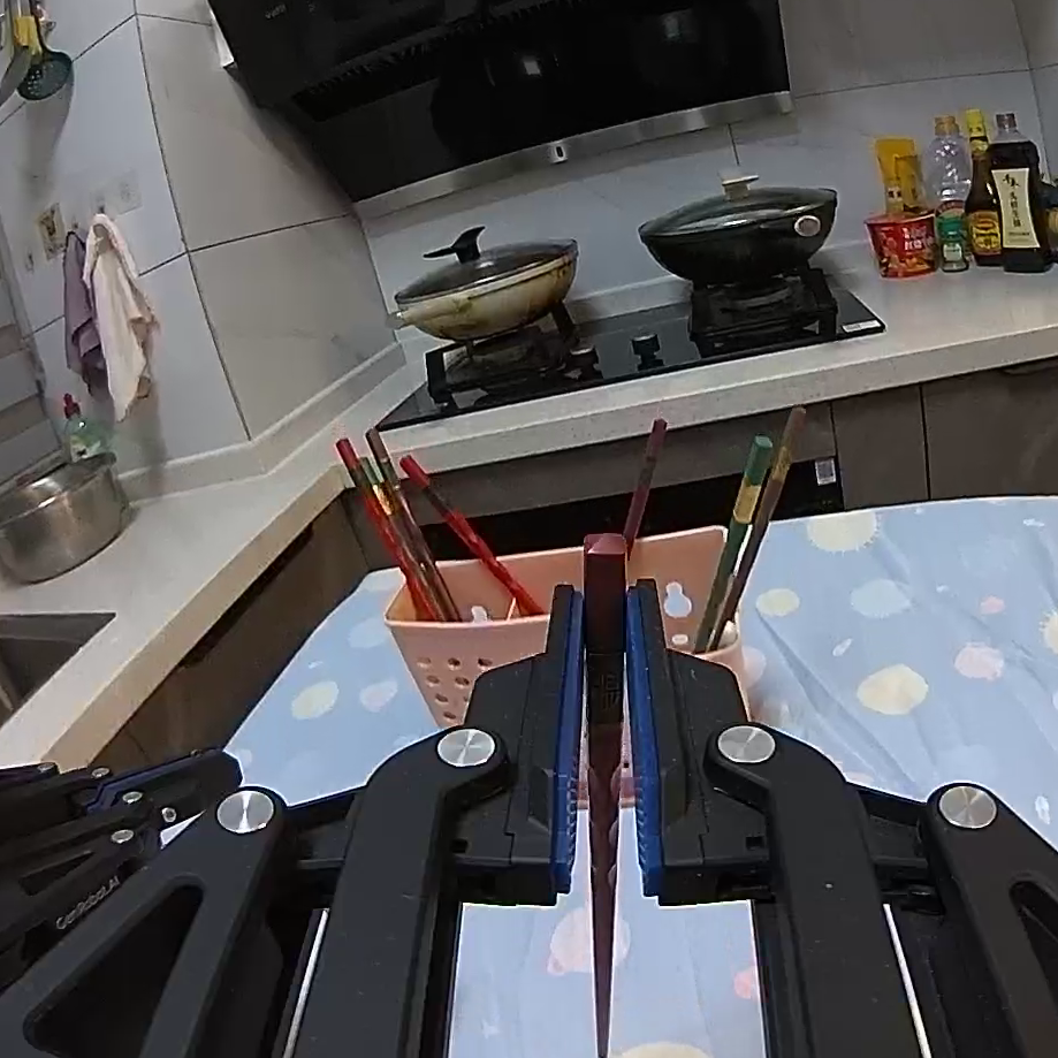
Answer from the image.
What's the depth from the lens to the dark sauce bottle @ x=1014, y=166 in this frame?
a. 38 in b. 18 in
a. 38 in
